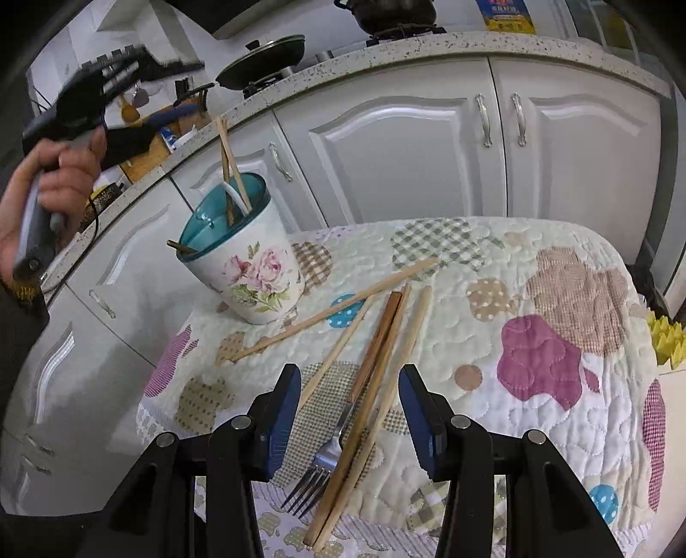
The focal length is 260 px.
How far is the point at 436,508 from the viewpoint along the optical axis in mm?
122

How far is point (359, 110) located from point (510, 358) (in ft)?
1.62

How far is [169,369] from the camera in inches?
12.09

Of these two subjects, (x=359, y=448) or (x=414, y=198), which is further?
(x=414, y=198)

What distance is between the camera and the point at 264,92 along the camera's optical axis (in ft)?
1.27

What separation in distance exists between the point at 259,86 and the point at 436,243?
0.78 m

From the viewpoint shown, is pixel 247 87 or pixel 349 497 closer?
pixel 349 497

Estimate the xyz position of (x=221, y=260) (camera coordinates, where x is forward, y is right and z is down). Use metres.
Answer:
(0.220, -0.112, -0.040)

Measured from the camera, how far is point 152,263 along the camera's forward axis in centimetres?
63.5

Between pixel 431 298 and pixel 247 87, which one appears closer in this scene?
pixel 431 298

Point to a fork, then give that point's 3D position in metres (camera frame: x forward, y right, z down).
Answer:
(326, 459), at (0.170, -0.014, 0.113)

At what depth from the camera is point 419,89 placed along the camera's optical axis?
1.132ft

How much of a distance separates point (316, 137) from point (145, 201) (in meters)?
0.55

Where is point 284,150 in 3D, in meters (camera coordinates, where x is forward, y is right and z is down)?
(0.517, -0.139, -0.352)

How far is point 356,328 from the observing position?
0.805 ft

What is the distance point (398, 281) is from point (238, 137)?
1.799ft

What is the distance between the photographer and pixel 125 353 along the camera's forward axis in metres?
0.55

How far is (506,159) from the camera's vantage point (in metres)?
0.39

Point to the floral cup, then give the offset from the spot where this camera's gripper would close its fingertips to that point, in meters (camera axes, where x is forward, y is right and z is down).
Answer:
[249, 271], offset (0.111, -0.093, -0.069)
